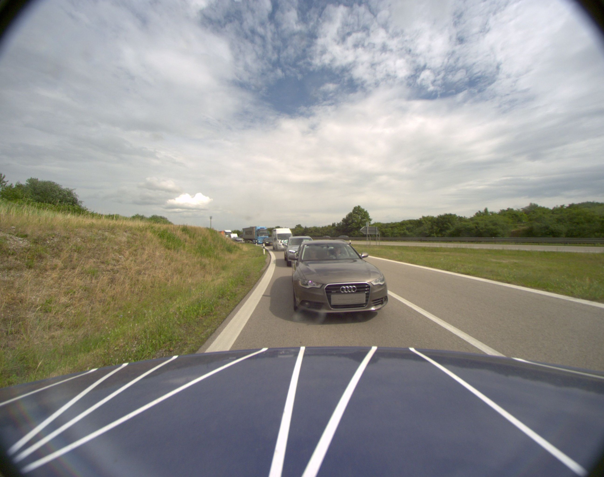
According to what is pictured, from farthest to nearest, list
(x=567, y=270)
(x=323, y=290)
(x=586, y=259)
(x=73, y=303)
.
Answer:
(x=586, y=259) > (x=567, y=270) > (x=73, y=303) > (x=323, y=290)

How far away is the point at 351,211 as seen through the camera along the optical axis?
75929mm

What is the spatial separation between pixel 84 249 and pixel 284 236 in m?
19.8

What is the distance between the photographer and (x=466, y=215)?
5831cm

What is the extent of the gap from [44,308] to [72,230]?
5204 millimetres

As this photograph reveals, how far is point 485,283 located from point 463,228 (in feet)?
167

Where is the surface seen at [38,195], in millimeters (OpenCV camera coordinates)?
(-56768, -9748, 45556)

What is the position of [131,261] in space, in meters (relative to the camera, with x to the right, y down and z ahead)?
(-6.85, 0.84, 8.45)

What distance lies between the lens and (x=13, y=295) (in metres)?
4.53

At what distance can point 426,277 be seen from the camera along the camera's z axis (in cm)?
818

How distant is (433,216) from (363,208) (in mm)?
23564

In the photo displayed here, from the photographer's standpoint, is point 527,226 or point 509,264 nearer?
point 509,264

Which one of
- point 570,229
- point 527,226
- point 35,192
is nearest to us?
point 570,229

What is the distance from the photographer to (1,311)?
4143mm

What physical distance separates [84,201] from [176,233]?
200ft

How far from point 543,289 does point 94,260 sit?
1389cm

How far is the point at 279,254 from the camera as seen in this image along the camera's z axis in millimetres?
20003

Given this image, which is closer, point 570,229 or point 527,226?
point 570,229

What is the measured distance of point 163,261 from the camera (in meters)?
10.2

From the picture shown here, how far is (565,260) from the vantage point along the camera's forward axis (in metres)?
14.6

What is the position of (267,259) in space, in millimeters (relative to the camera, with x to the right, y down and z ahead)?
(-2823, 1481, 16846)

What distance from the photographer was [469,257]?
55.7 ft

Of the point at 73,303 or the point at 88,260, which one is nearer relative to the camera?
the point at 73,303
